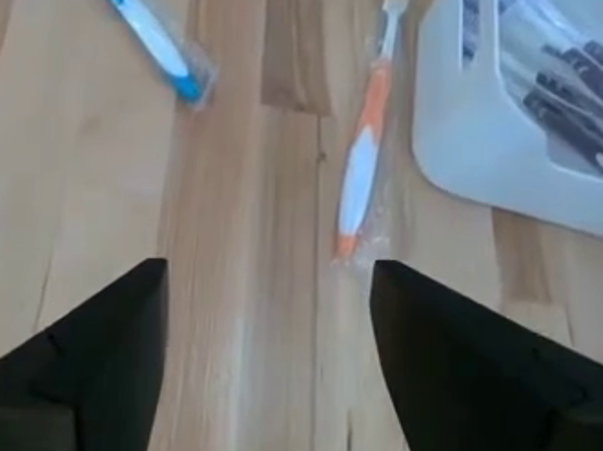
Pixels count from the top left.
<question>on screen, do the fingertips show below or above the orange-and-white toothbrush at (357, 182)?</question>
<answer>The fingertips appear below the orange-and-white toothbrush at (357, 182) in the picture.</answer>
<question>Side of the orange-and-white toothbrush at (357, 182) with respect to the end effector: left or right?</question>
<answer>From what I can see, right.</answer>
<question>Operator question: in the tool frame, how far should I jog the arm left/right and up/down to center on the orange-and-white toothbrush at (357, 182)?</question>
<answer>Move 61 millimetres right and 49 millimetres down.</answer>
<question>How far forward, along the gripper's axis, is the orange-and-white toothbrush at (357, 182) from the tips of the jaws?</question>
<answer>182 millimetres or so.</answer>
